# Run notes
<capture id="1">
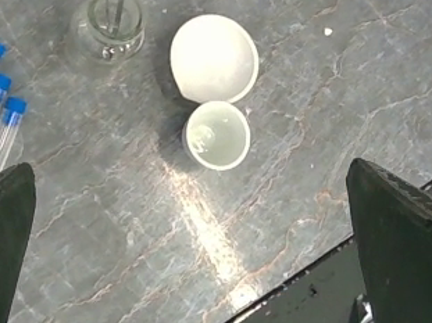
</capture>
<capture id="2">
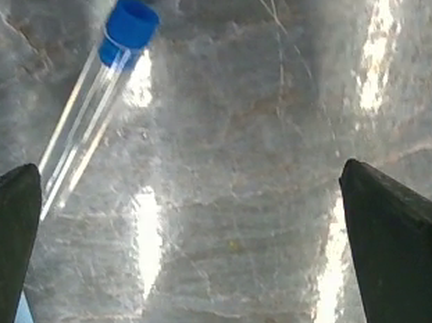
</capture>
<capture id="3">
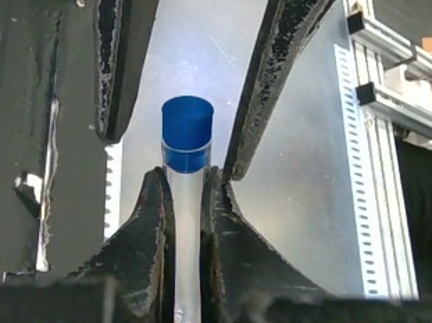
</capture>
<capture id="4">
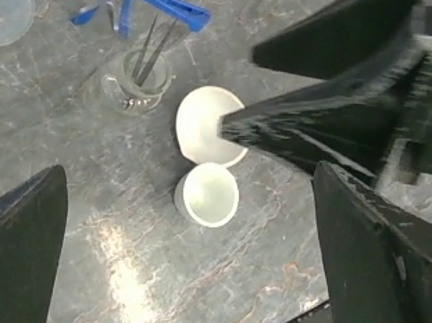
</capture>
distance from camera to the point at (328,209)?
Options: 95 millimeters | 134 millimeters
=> 134 millimeters
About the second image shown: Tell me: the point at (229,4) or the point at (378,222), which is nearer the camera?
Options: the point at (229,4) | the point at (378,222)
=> the point at (378,222)
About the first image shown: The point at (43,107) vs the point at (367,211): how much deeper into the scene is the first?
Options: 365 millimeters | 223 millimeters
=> 223 millimeters
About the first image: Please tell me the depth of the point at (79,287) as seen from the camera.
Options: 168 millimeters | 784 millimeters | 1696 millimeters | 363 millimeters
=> 363 millimeters
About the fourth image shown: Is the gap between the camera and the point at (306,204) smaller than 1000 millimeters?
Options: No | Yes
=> Yes
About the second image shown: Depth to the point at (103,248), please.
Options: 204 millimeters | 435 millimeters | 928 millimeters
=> 204 millimeters
